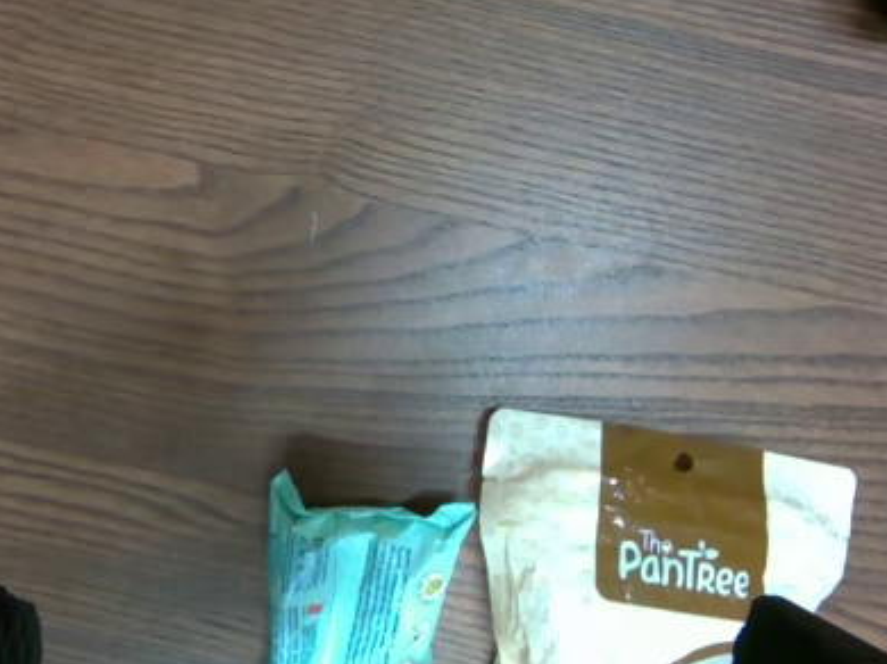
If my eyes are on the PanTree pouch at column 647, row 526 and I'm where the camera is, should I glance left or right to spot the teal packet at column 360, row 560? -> left
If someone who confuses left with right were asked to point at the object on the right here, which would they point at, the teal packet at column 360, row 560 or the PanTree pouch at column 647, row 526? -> the teal packet
